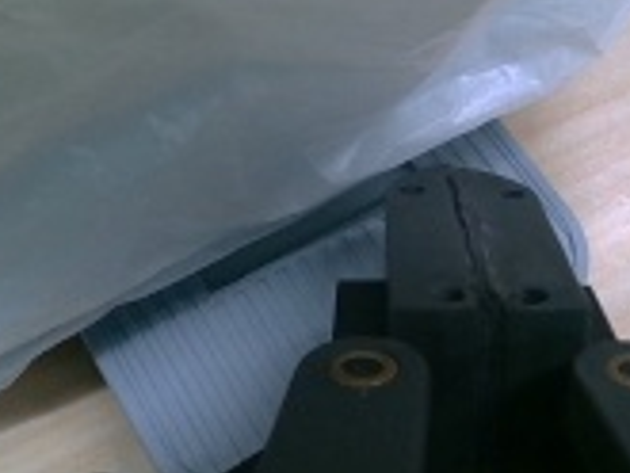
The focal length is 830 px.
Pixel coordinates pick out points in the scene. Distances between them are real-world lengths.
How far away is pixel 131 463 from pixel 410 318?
0.05 m

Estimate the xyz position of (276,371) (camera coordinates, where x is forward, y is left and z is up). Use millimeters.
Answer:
(96, 4, -15)

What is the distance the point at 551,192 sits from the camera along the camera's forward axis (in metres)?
0.12

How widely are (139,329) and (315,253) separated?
0.02 metres

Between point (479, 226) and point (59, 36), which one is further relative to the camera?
point (479, 226)

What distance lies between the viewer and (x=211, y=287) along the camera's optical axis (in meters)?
0.10

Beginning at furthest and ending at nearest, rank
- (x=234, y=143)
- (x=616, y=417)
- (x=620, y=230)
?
(x=620, y=230) > (x=234, y=143) > (x=616, y=417)

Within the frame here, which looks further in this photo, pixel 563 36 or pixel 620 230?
pixel 620 230

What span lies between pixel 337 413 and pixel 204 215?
3.6cm

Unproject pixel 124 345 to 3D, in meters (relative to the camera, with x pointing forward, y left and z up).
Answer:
(0.097, 0.022, -0.012)

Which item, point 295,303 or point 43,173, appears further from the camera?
point 295,303

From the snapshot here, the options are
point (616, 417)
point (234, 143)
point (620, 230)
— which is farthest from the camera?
point (620, 230)

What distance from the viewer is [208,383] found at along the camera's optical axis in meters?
0.10

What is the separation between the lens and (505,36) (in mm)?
95

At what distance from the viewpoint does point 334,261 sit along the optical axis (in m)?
0.10

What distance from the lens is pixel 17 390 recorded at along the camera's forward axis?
0.12m

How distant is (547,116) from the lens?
0.15 m

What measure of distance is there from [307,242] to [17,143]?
43 mm

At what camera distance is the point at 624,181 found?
13.8 cm

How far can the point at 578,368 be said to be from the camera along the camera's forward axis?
0.07 m

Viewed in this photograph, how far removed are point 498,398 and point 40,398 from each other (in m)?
0.07

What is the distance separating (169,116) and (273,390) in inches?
1.31

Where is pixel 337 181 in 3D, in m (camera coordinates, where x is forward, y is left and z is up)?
(0.097, -0.003, 0.007)
